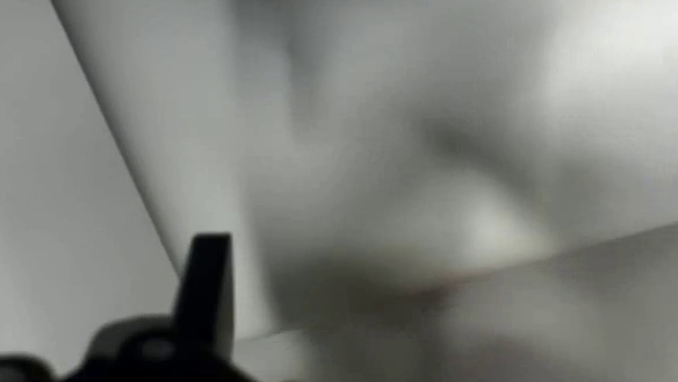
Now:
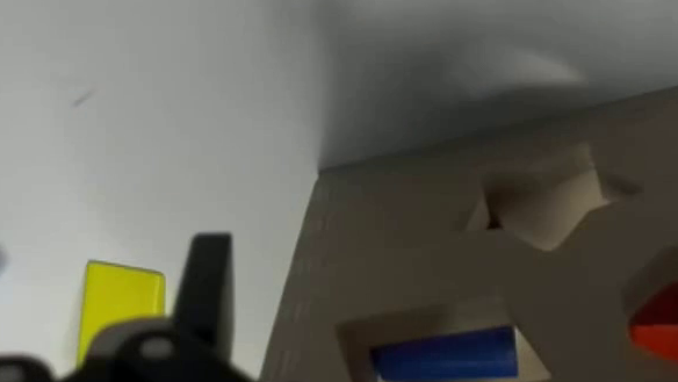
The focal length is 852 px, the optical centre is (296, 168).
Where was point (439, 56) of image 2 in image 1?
out of view
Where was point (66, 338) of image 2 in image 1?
out of view
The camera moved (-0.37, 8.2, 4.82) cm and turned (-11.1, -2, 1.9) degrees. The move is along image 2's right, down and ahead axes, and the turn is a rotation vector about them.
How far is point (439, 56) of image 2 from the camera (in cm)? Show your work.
In image 1: out of view, so can't triangulate
Depth by eye ≈ 24.4 cm
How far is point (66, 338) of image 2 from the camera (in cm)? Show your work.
In image 1: out of view, so can't triangulate
Depth by eye ≈ 32.2 cm
